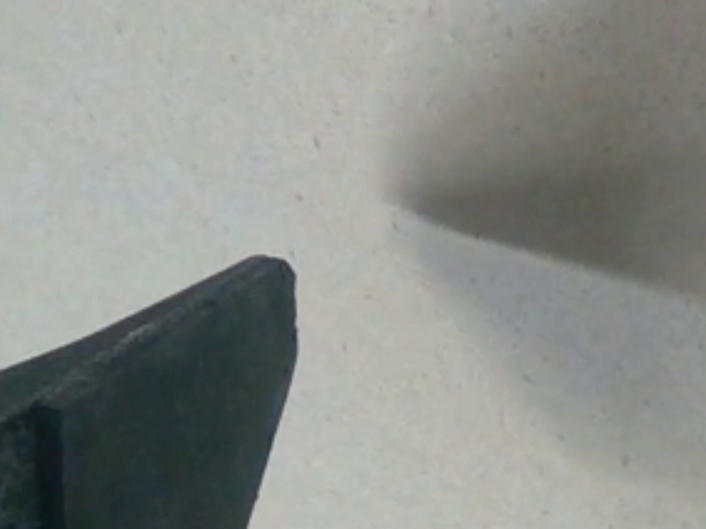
the depth at the spot at pixel <472, 412> (inches)? A rough figure will do.
=> 8 inches
Tell me if the spot at pixel <619, 153> is farther away than the spot at pixel <387, 422>.
=> No
From where this photo was taken, how far away is the spot at pixel <111, 56> (inches)? A rough figure will do.
=> 8 inches
Straight-line distance, the spot at pixel <3, 345> to the spot at pixel <472, 412> (inches)? A rough figure will do.
=> 6 inches
distance from camera to the spot at pixel <644, 417> (inches)? A rough figure will do.
=> 7 inches
Which of these two is further from the camera: the spot at pixel <3, 345>, the spot at pixel <170, 442>?
=> The spot at pixel <3, 345>
